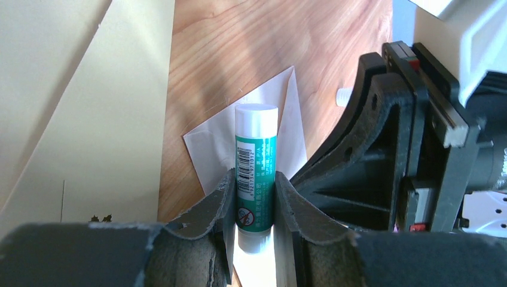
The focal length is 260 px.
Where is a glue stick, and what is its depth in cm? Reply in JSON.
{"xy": [256, 115], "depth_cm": 10.9}
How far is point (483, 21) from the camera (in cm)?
9.1
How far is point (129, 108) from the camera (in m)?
0.10
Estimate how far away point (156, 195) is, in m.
0.11
